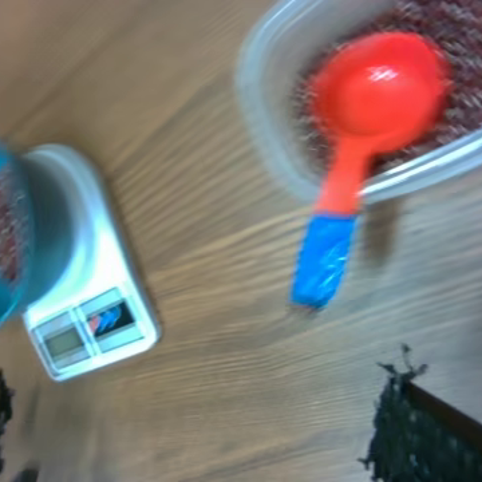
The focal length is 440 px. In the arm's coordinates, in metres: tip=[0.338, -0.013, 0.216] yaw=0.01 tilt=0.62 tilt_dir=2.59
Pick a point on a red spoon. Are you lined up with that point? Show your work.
Red spoon: at (382, 82)
Spot straight below the gripper: (376, 259)
Gap right in the picture ≈ 0.007 m
Gap up in the picture ≈ 0.103 m
Picture right, in the arm's axes = (cos(yaw), sin(yaw)) = (cos(0.01), sin(0.01)) = (1.000, 0.010)
Picture up, in the arm's axes = (-sin(yaw), cos(yaw)) = (-0.010, 1.000)
Move = gap right * picture right + gap up * picture up = 0.007 * (1.000, 0.010) + 0.103 * (-0.010, 1.000) = (0.006, 0.103) m
Goal = tip + move = (0.338, -0.013) + (0.006, 0.103) = (0.344, 0.090) m
Length of the move = sqrt(0.006^2 + 0.103^2) = 0.103 m
Lined up (within 0.02 m)? 0.103 >= 0.02, so no
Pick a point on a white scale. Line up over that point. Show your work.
White scale: at (90, 326)
Spot straight below the gripper: (376, 259)
Gap right in the picture ≈ -0.247 m
Gap up in the picture ≈ -0.083 m
Picture right, in the arm's axes = (cos(yaw), sin(yaw)) = (cos(0.01), sin(0.01)) = (1.000, 0.010)
Picture up, in the arm's axes = (-sin(yaw), cos(yaw)) = (-0.010, 1.000)
Move = gap right * picture right + gap up * picture up = -0.247 * (1.000, 0.010) + (-0.083) * (-0.010, 1.000) = (-0.246, -0.085) m
Goal = tip + move = (0.338, -0.013) + (-0.246, -0.085) = (0.092, -0.098) m
Length of the move = sqrt((-0.246)^2 + (-0.085)^2) = 0.260 m
Lined up to begin with (within 0.02 m)? 0.260 >= 0.02, so no
